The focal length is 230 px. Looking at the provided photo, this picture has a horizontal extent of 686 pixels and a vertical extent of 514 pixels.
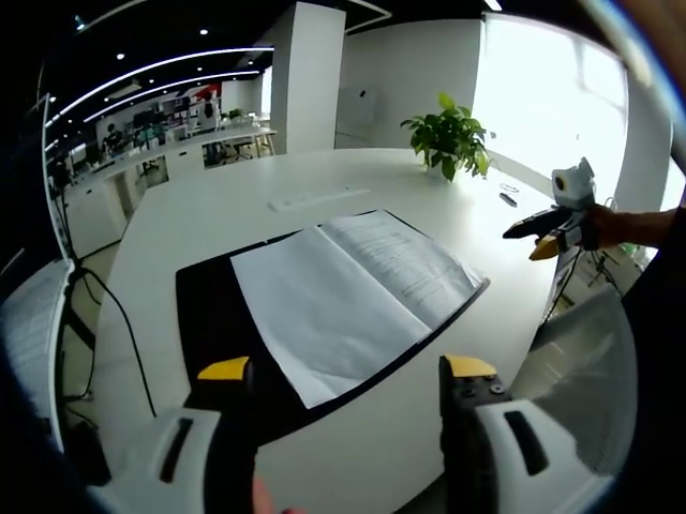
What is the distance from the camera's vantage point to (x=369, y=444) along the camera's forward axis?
16.2 centimetres

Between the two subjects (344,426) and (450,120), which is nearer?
(344,426)

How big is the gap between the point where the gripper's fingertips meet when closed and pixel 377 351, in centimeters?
14.7

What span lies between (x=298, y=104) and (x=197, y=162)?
139.9 cm

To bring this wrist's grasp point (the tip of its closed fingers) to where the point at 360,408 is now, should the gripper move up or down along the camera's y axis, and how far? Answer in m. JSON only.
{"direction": "down", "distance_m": 0.098}

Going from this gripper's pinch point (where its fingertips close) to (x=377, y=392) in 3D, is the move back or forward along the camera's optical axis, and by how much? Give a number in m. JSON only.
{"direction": "forward", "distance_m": 0.095}

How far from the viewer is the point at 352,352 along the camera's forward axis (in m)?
0.245

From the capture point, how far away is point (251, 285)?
12.59 inches

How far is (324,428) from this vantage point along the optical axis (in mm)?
174

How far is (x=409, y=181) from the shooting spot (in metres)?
0.794

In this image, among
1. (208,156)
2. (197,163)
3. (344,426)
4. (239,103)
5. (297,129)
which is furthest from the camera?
(239,103)

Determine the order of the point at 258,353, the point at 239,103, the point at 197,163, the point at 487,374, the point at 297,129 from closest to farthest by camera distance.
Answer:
the point at 487,374
the point at 258,353
the point at 197,163
the point at 297,129
the point at 239,103

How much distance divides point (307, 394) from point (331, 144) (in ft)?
10.638

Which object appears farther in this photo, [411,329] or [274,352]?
[411,329]

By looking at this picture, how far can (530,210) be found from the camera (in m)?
0.779

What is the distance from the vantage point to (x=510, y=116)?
1510 mm

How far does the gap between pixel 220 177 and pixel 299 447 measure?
87.5 centimetres

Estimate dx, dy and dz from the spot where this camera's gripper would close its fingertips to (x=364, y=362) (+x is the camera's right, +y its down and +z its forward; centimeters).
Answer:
(1.8, 6.1, 12.0)

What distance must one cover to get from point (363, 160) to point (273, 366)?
0.977m

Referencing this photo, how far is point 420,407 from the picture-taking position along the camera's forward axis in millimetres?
195

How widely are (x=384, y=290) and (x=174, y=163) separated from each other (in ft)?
7.578

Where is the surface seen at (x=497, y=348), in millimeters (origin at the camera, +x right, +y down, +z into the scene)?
(218, 131, 251)

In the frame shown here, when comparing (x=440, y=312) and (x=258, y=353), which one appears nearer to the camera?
(x=258, y=353)

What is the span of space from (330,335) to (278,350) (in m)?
0.066

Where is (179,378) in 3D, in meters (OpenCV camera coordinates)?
(-0.198, 0.145, 0.184)

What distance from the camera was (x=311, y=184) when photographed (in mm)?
671

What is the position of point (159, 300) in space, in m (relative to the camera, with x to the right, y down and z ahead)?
(-0.303, 0.070, 0.268)
